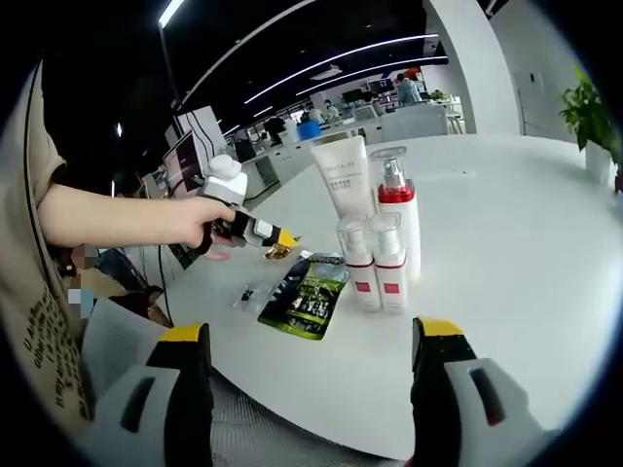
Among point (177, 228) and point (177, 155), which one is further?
point (177, 155)

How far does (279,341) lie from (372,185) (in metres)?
0.22

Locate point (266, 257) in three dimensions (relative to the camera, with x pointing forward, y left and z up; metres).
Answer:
(0.419, 0.092, -0.052)

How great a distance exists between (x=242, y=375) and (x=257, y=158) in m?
3.39

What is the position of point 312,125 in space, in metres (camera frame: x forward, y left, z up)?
(2.633, -0.037, 1.513)

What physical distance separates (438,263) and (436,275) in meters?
0.02

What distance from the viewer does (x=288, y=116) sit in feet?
15.73

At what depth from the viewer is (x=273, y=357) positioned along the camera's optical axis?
0.704ft

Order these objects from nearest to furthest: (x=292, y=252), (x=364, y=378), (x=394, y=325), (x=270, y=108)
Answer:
(x=364, y=378) → (x=394, y=325) → (x=292, y=252) → (x=270, y=108)

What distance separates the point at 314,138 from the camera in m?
2.58

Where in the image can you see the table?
(506, 282)

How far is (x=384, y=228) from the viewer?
0.521 ft

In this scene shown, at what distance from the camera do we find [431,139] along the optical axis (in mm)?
784

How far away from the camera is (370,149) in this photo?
3.091 ft

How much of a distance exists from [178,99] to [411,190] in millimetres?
576

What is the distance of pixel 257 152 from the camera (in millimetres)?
3637

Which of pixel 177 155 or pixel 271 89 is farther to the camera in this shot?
pixel 271 89

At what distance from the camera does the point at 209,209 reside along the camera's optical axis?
24.8 centimetres
